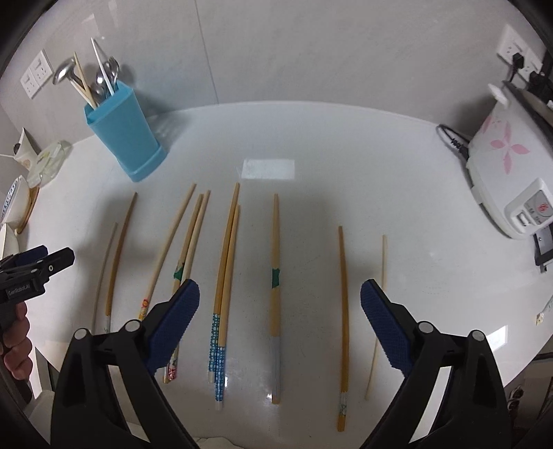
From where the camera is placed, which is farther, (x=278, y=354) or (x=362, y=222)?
(x=362, y=222)

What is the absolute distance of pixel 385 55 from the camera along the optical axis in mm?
234

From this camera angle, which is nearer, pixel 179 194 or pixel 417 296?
pixel 417 296

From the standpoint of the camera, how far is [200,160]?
0.971 ft

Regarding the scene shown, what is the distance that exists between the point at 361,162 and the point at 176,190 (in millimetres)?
271

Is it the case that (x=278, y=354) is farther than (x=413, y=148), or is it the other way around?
(x=413, y=148)

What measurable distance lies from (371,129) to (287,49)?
19.7cm

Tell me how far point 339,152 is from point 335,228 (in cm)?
12.6

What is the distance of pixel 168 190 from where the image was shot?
275 millimetres

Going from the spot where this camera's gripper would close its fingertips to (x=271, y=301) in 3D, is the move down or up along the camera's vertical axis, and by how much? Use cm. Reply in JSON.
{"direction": "down", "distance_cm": 4.3}

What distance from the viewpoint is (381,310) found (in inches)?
3.40

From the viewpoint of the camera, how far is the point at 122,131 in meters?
0.206

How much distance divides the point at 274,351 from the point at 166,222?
20.7 cm

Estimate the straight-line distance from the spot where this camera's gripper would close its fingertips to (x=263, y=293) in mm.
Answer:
96

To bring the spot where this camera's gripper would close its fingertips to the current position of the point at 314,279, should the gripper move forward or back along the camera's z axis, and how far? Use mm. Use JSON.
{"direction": "forward", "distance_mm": 92}

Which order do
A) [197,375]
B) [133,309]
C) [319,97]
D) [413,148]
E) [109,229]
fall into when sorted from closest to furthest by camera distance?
[197,375], [133,309], [109,229], [413,148], [319,97]

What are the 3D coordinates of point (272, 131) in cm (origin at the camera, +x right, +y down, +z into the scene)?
(-1.5, -15.0, 31.8)

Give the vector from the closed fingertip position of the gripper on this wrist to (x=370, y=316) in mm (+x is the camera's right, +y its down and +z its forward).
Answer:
(45, 12, -32)

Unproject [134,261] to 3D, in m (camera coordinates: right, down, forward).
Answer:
(-0.195, 0.048, 0.231)

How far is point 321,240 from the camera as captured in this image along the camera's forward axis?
0.240m

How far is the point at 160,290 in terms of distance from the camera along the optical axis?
21.6 cm

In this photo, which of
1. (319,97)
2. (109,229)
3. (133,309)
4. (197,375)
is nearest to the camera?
(197,375)

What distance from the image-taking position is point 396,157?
294 millimetres

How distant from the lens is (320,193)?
26.6cm

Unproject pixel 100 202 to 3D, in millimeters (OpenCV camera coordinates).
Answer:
(-321, -40, 273)

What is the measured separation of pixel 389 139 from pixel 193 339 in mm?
408
